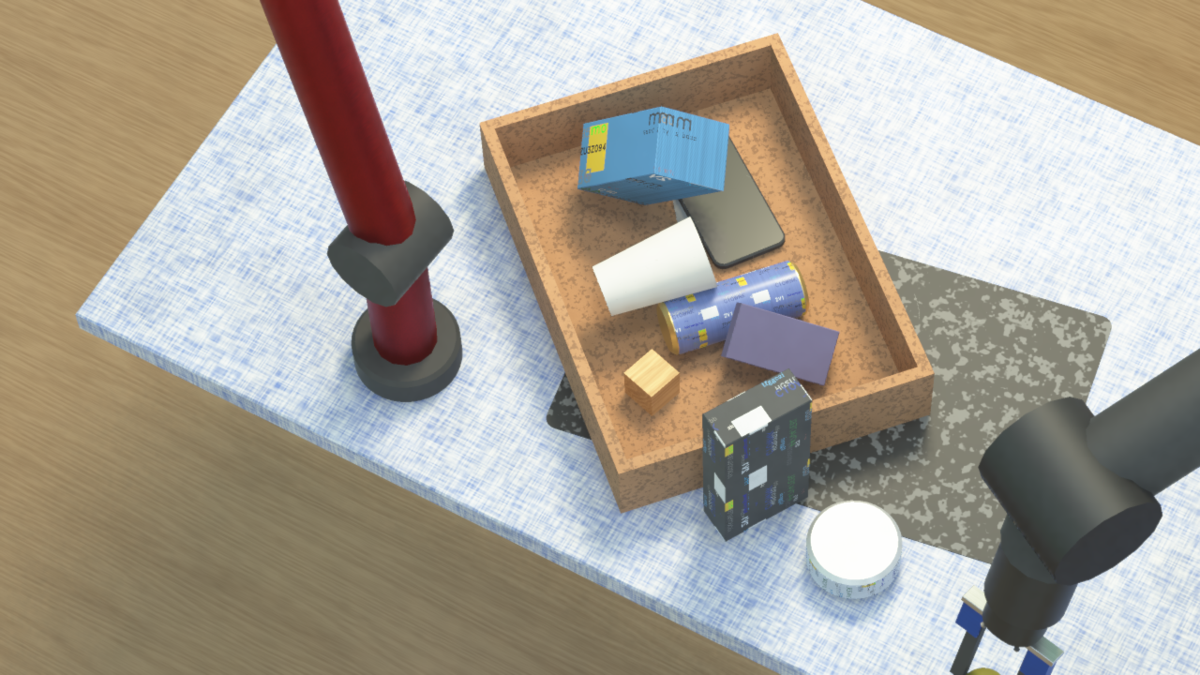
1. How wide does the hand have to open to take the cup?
Around 0.06 metres across.
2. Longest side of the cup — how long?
My estimate is 0.10 metres.
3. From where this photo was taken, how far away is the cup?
Its depth is about 3.12 metres.
